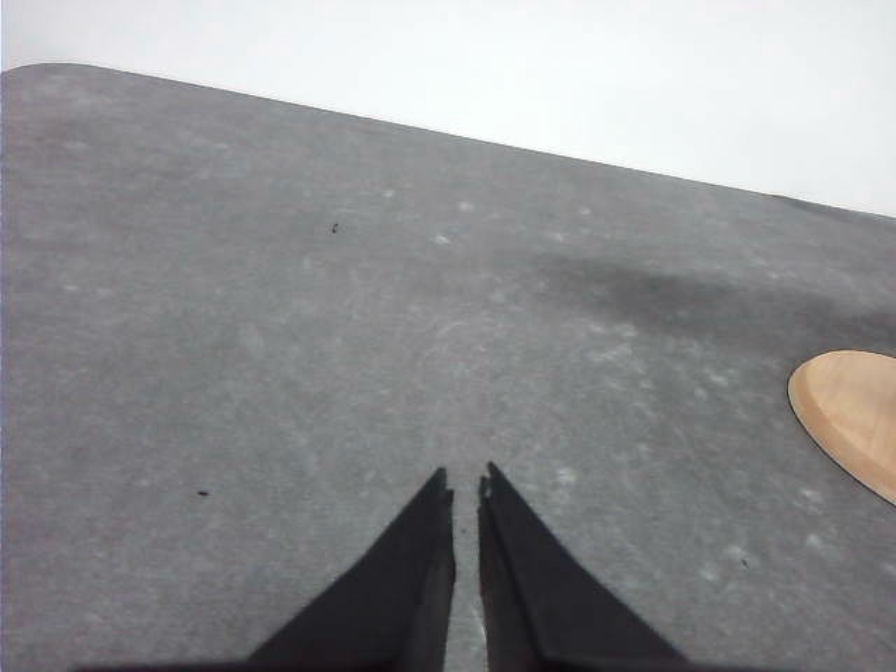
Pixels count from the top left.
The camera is 8.0 inches above the tabletop.
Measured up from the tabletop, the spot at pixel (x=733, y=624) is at 0.0 inches.
